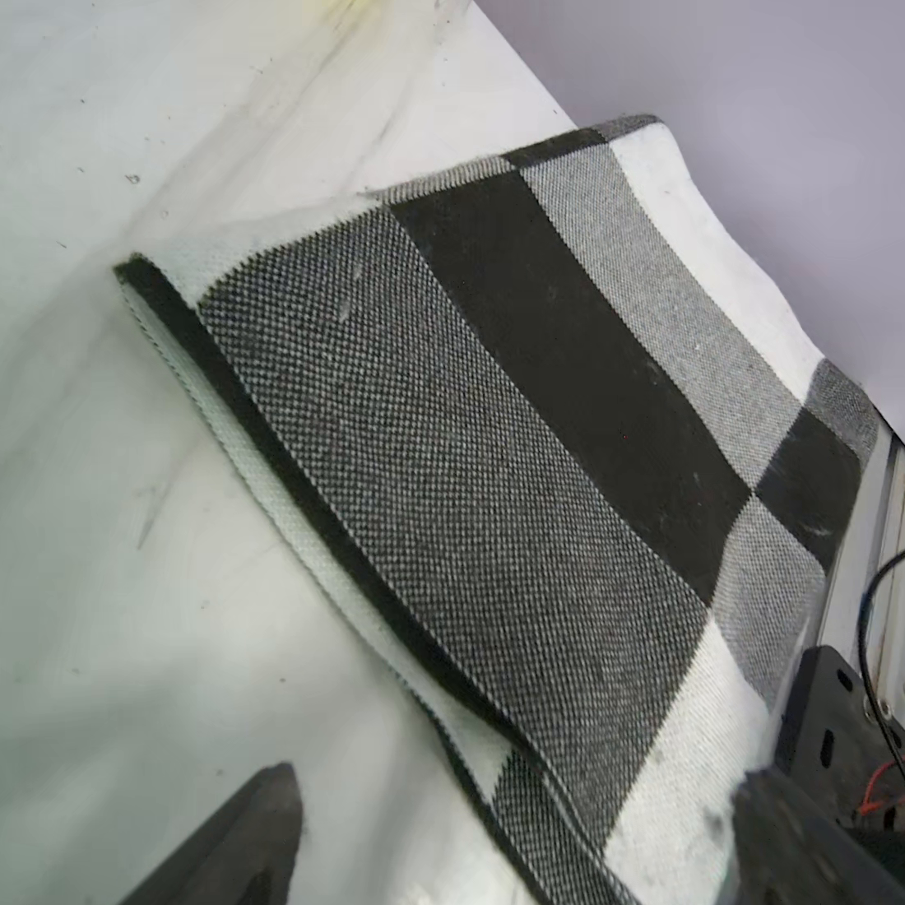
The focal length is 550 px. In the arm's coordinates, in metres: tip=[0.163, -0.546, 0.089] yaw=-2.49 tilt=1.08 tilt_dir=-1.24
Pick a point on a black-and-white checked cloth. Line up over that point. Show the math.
Black-and-white checked cloth: at (520, 425)
Spot straight below the gripper: (400, 809)
Gap right in the image ~ 0.019 m
Gap up in the image ~ 0.106 m
Image right, in the arm's axes = (cos(yaw), sin(yaw)) = (cos(-2.49), sin(-2.49)) = (-0.795, -0.606)
Image up, in the arm's axes = (-sin(yaw), cos(yaw)) = (0.606, -0.795)
Move = gap right * image right + gap up * image up = 0.019 * (-0.795, -0.606) + 0.106 * (0.606, -0.795) = (0.049, -0.096) m
Target = tip + move = (0.163, -0.546) + (0.049, -0.096) = (0.212, -0.642) m
Length of the move = sqrt(0.049**2 + (-0.096)**2) = 0.108 m
Lined up before moving (within 0.02 m)? 0.108 >= 0.02, so no
